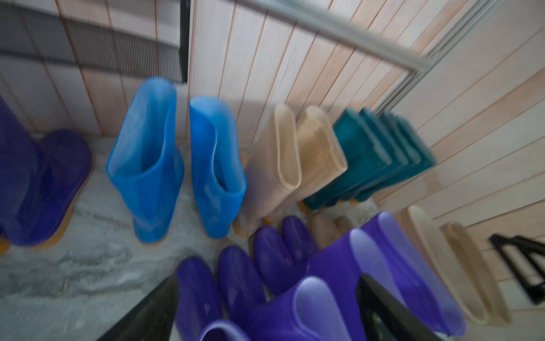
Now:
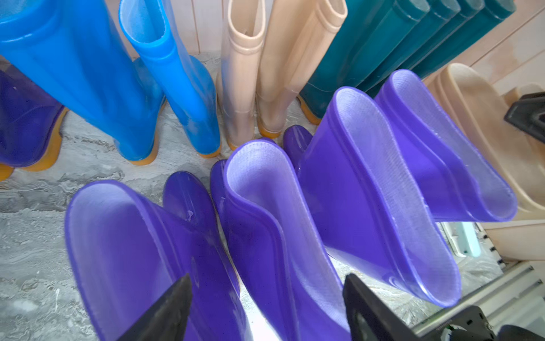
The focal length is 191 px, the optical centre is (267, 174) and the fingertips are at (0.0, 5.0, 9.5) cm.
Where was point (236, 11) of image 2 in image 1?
[283, 167]
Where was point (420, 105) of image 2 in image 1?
[398, 239]
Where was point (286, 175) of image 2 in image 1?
[332, 306]
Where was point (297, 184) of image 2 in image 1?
[337, 310]
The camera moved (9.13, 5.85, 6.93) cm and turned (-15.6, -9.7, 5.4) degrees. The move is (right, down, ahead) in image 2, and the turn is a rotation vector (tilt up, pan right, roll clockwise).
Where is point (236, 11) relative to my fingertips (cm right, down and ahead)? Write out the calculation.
Same point in image 1: (283, 167)
Lens distortion: small, but non-square pixels can throw off triangulation
Depth by eye: about 18.8 cm
Right of the camera: about -3.1 cm
Down from the camera: about -15.0 cm
Offset = (right, down, depth) - fingertips = (-3.1, -15.0, 18.8) - (0.0, 5.0, 9.5) = (-3.1, -20.0, 9.3) cm
Would the fingertips close on that exact spot? no
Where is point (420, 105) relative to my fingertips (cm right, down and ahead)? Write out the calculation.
Same point in image 1: (398, 239)
Lens distortion: small, but non-square pixels can throw off triangulation
Depth by eye: about 18.7 cm
Right of the camera: about 15.1 cm
Down from the camera: about -6.3 cm
Offset = (right, down, depth) - fingertips = (15.1, -6.3, 18.7) - (0.0, 5.0, 9.5) = (15.1, -11.3, 9.2) cm
Would the fingertips close on that exact spot? no
